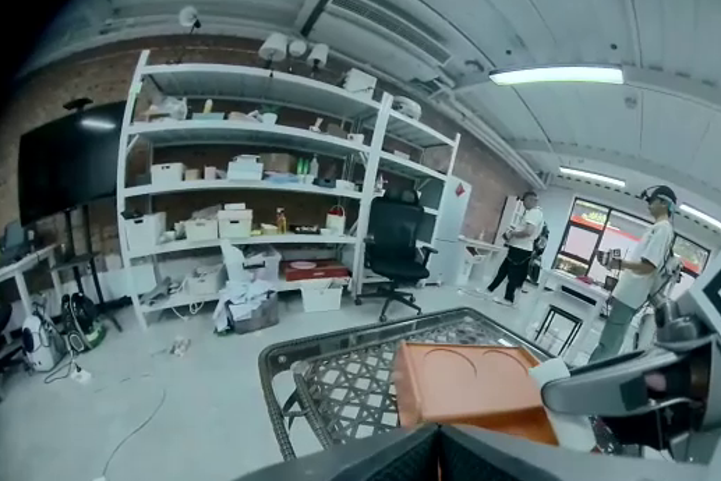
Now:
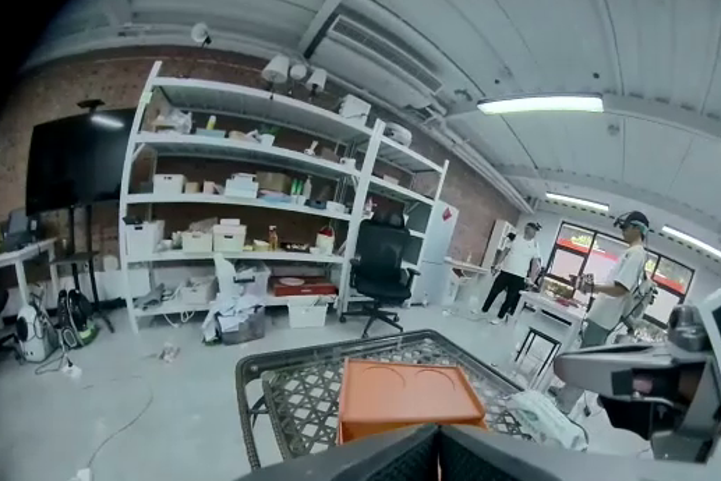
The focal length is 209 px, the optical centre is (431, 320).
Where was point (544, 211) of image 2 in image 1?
[557, 186]
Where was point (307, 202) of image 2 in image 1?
[315, 181]
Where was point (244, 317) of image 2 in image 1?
[257, 303]
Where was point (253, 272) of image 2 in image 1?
[262, 257]
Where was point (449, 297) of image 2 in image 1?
[463, 276]
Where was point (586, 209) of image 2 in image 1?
[600, 185]
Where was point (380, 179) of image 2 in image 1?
[390, 154]
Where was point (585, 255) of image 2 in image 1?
[599, 233]
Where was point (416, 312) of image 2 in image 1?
[431, 292]
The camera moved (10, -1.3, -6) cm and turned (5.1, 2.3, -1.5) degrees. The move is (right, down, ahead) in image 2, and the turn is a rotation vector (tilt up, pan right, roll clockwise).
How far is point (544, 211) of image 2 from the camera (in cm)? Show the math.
Same point in image 1: (557, 186)
Lens distortion: too large to triangulate
Depth by eye ≈ 463.0 cm
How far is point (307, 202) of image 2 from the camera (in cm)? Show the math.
Same point in image 1: (315, 181)
Lens distortion: too large to triangulate
Depth by eye ≈ 152.1 cm
